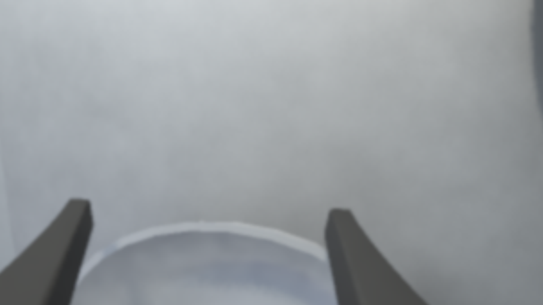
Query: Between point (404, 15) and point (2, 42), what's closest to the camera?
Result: point (404, 15)
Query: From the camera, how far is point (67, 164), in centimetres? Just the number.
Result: 21.7
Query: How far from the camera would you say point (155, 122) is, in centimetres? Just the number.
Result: 20.1
